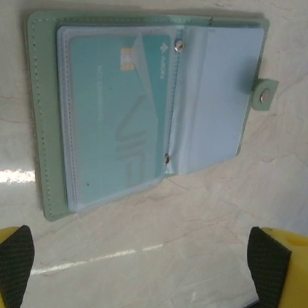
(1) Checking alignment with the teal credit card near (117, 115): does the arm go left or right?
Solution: left
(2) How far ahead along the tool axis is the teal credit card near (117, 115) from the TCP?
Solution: around 6.6 centimeters
